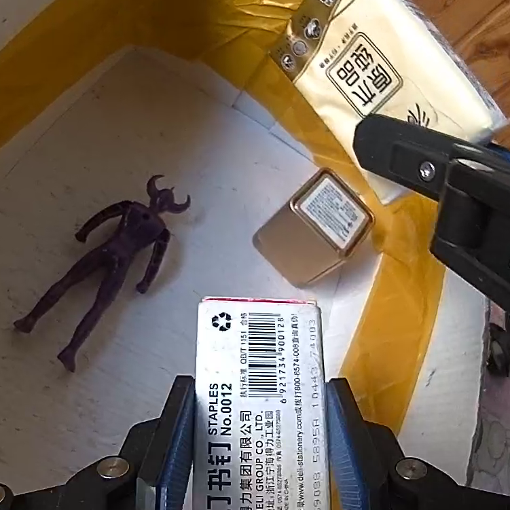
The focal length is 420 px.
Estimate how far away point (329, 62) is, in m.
0.125
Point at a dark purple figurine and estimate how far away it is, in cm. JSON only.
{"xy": [141, 227], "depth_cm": 21.6}
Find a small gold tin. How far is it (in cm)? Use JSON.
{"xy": [326, 221], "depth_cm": 23.1}
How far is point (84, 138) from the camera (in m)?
0.231
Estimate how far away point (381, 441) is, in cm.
8.9
